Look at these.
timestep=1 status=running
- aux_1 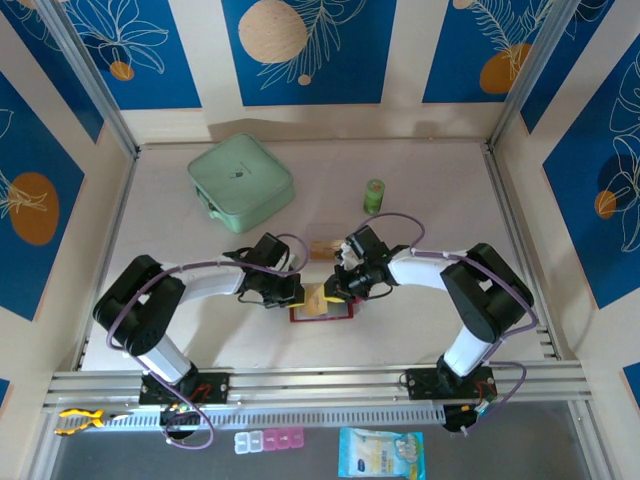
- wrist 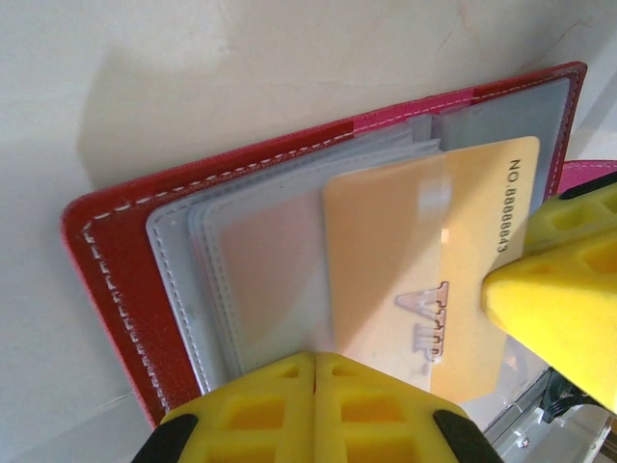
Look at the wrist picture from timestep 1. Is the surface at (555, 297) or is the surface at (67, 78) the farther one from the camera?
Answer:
The surface at (555, 297) is the more distant one.
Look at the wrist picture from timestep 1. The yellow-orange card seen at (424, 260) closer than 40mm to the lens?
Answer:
no
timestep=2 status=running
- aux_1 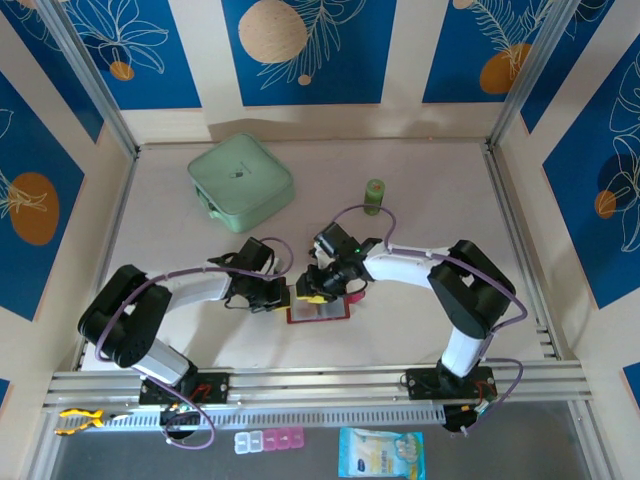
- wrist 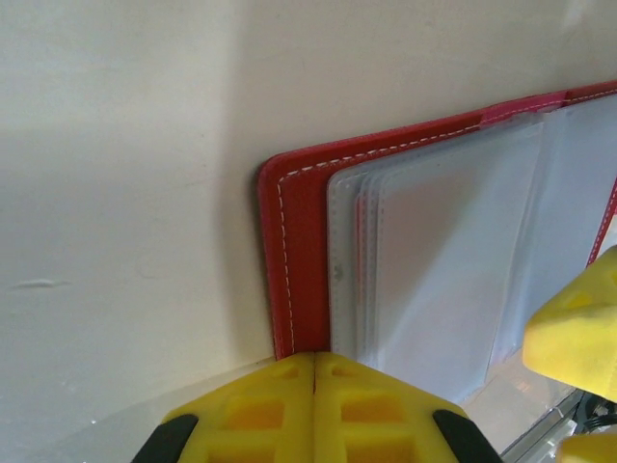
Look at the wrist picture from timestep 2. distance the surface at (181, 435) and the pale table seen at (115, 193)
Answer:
Roughly 39mm in a straight line.
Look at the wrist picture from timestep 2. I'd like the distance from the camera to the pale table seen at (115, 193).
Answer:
About 57mm.
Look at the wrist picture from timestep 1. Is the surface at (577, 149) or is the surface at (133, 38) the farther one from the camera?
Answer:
My answer is the surface at (577, 149).
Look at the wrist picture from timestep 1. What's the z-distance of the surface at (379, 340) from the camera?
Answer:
It's roughly 97mm from the lens.
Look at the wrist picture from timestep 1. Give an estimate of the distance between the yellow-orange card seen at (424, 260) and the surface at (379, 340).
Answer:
About 23mm, straight-line.
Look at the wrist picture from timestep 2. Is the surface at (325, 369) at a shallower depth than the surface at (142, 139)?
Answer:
no
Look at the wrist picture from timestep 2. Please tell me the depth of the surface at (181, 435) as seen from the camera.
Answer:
It's 59mm away.
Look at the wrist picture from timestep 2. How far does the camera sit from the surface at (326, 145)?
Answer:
It's 73mm away.
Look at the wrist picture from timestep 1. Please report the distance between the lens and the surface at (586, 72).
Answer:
127mm, roughly.
